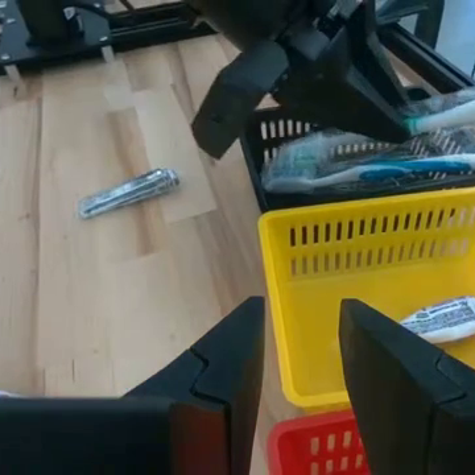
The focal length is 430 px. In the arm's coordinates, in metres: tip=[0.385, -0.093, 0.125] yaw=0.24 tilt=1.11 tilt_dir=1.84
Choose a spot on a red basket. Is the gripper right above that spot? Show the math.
Red basket: at (316, 447)
Where the gripper would land: (308, 426)
Error right in the picture ≈ 0.003 m
Error up in the picture ≈ -0.003 m
Picture right, in the arm's axes = (cos(yaw), sin(yaw)) = (cos(0.24), sin(0.24)) = (0.971, 0.238)
Picture up, in the arm's axes = (-sin(yaw), cos(yaw)) = (-0.238, 0.971)
Move = error right × picture right + error up × picture up = 0.003 × (0.971, 0.238) + (-0.003) × (-0.238, 0.971) = (0.004, -0.002) m
Goal = tip + move = (0.385, -0.093) + (0.004, -0.002) = (0.389, -0.095) m
Length of the move = √(0.004² + (-0.002)²) = 0.004 m
Lined up (within 0.02 m)? 0.004 < 0.02, so yes
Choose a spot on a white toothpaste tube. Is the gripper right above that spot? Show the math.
White toothpaste tube: at (455, 318)
Where the gripper would land: (308, 426)
Error right in the picture ≈ 0.084 m
Error up in the picture ≈ 0.066 m
Picture right, in the arm's axes = (cos(yaw), sin(yaw)) = (cos(0.24), sin(0.24)) = (0.971, 0.238)
Picture up, in the arm's axes = (-sin(yaw), cos(yaw)) = (-0.238, 0.971)
Move = error right × picture right + error up × picture up = 0.084 × (0.971, 0.238) + 0.066 × (-0.238, 0.971) = (0.066, 0.084) m
Goal = tip + move = (0.385, -0.093) + (0.066, 0.084) = (0.451, -0.009) m
Length of the move = √(0.066² + 0.084²) = 0.107 m
Lined up (within 0.02 m)? 0.107 ≥ 0.02, so no
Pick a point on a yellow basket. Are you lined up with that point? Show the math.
Yellow basket: at (409, 251)
Where the gripper would land: (308, 426)
Error right in the picture ≈ 0.072 m
Error up in the picture ≈ 0.121 m
Picture right, in the arm's axes = (cos(yaw), sin(yaw)) = (cos(0.24), sin(0.24)) = (0.971, 0.238)
Picture up, in the arm's axes = (-sin(yaw), cos(yaw)) = (-0.238, 0.971)
Move = error right × picture right + error up × picture up = 0.072 × (0.971, 0.238) + 0.121 × (-0.238, 0.971) = (0.041, 0.135) m
Goal = tip + move = (0.385, -0.093) + (0.041, 0.135) = (0.426, 0.042) m
Length of the move = √(0.041² + 0.135²) = 0.141 m
Lined up (within 0.02 m)? 0.141 ≥ 0.02, so no
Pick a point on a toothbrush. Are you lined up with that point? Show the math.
Toothbrush: at (467, 162)
Where the gripper would land: (308, 426)
Error right in the picture ≈ 0.109 m
Error up in the picture ≈ 0.158 m
Picture right, in the arm's axes = (cos(yaw), sin(yaw)) = (cos(0.24), sin(0.24)) = (0.971, 0.238)
Picture up, in the arm's axes = (-sin(yaw), cos(yaw)) = (-0.238, 0.971)
Move = error right × picture right + error up × picture up = 0.109 × (0.971, 0.238) + 0.158 × (-0.238, 0.971) = (0.068, 0.179) m
Goal = tip + move = (0.385, -0.093) + (0.068, 0.179) = (0.453, 0.086) m
Length of the move = √(0.068² + 0.179²) = 0.191 m
Lined up (within 0.02 m)? 0.191 ≥ 0.02, so no
